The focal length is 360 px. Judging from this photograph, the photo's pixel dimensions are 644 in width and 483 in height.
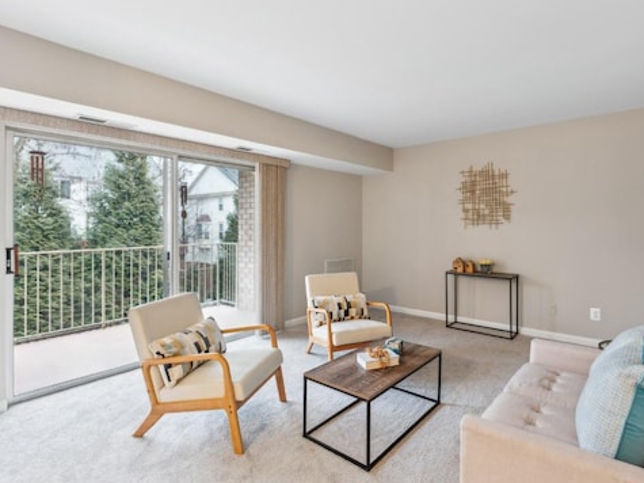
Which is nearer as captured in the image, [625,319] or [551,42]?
[551,42]

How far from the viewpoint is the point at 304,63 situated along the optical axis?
96.9 inches

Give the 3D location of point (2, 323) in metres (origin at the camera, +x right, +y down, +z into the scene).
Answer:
(-2.19, 0.56, 2.68)

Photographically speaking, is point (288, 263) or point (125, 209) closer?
point (125, 209)

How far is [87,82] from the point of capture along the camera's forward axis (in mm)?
2433

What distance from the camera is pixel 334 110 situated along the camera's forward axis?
3.46 metres

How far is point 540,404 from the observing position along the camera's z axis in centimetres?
174

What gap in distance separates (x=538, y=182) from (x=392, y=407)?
9.81ft

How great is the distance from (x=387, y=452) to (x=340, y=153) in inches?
125

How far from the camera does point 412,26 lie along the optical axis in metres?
1.97

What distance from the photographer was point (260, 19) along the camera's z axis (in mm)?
1960

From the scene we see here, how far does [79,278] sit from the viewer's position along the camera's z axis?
12.6ft

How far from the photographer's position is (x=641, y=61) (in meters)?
2.30

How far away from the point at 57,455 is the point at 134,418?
438 millimetres

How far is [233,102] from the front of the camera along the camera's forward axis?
3.21 m

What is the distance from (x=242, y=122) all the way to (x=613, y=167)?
12.0 feet

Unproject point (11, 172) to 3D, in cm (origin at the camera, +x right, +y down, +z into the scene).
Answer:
(-218, -49, 272)

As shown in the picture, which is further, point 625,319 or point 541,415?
point 625,319

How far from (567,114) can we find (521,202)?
1.02m

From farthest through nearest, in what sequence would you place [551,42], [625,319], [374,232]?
[374,232], [625,319], [551,42]

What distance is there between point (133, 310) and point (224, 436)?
94cm

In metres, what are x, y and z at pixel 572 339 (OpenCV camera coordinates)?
(2.71, 1.05, 3.71)

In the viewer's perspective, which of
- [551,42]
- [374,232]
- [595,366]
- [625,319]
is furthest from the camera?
[374,232]
